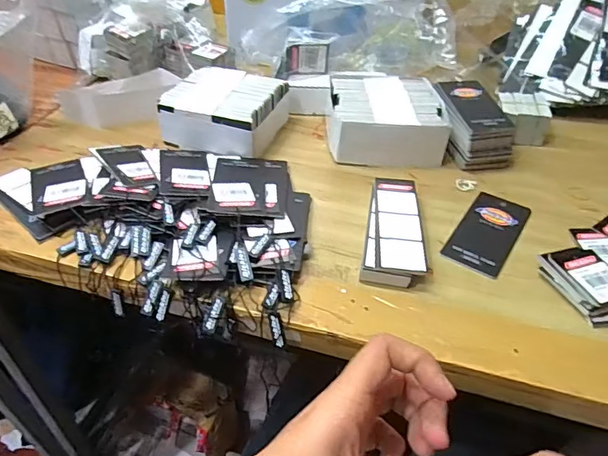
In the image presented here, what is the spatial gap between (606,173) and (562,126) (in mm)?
93

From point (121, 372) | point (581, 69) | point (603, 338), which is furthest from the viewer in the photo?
point (121, 372)

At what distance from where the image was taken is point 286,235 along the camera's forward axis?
0.398 meters

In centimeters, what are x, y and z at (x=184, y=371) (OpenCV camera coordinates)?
(-29.1, 34.8, 114.2)

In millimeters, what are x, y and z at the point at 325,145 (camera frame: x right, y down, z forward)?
(24, -94, 536)

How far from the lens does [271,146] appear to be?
0.529 metres

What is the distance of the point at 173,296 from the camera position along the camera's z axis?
0.364 m

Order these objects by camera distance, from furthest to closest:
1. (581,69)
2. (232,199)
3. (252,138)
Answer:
(581,69), (252,138), (232,199)

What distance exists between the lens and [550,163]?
0.518 metres

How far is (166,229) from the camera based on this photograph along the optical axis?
399 millimetres

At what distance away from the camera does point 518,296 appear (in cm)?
37.6

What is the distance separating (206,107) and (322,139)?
0.139 metres

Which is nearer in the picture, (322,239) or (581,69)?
(322,239)

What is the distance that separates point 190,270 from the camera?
361mm

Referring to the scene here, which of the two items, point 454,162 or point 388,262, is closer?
point 388,262

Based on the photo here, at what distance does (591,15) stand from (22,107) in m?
0.681

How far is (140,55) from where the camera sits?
576 millimetres

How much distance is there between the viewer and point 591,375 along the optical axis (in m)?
0.326

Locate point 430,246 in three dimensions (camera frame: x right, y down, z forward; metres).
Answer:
(0.110, 0.016, 0.414)

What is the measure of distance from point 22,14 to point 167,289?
0.323 metres

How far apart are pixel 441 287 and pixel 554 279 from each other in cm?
8.9

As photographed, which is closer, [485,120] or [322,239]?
[322,239]

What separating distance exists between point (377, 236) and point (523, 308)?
125 millimetres
